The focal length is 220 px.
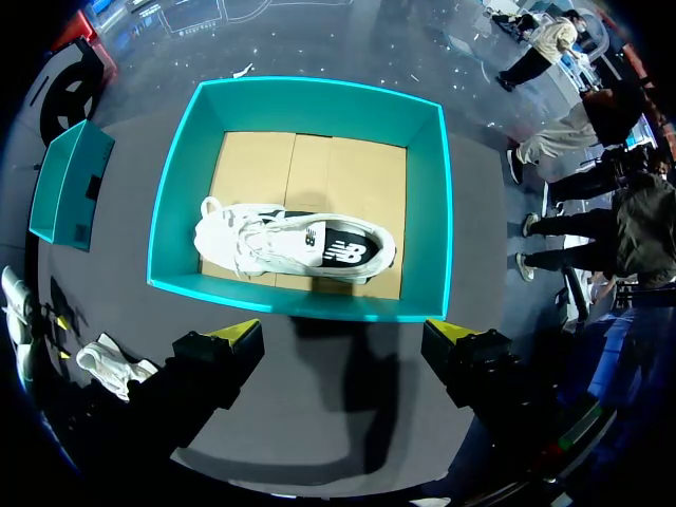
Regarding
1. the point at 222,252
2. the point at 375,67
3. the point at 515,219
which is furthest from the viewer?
the point at 515,219

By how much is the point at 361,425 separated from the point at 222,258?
1.331 ft

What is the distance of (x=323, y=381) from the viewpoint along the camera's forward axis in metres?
0.343

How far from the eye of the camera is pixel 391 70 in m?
1.065

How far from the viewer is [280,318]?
13.60 inches

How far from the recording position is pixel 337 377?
34.6 centimetres

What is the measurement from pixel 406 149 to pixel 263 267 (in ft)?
1.099

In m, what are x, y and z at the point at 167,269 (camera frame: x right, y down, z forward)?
(-0.237, 0.036, 0.234)

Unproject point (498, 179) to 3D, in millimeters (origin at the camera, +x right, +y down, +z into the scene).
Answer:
(384, -159, 443)

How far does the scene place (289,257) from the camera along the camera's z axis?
0.849 feet

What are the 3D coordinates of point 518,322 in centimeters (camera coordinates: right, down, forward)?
(139.2, 63.2, 129.7)

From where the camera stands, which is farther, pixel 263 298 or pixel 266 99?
pixel 266 99

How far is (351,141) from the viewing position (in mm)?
386

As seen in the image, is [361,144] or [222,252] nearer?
[222,252]

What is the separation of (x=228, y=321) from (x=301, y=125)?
0.363 m

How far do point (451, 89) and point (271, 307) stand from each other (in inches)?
63.57

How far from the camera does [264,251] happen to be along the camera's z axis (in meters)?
0.258

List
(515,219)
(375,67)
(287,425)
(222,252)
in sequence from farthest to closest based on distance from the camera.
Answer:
(515,219)
(375,67)
(287,425)
(222,252)

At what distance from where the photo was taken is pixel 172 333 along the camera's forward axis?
0.312 meters

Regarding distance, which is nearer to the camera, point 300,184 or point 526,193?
point 300,184

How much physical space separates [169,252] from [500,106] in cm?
197.9

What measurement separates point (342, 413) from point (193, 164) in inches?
19.96

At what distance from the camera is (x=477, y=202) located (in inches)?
16.70
